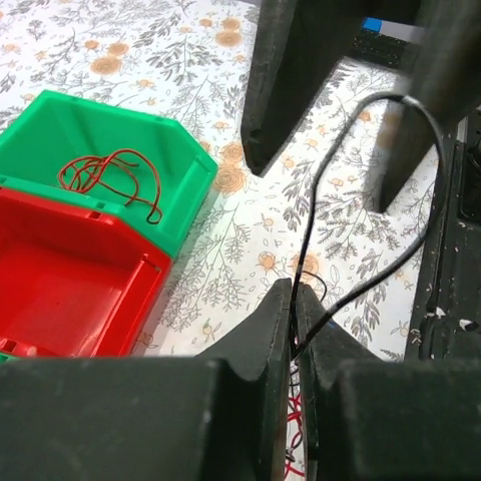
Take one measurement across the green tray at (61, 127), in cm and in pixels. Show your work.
Real span: about 18.5 cm
Edges: (12, 124), (202, 200)
Span in pixels = sqrt((202 - 12)^2 + (200 - 124)^2) = 205 px
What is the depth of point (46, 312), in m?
0.349
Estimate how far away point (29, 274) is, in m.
0.367
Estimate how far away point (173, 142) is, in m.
0.394
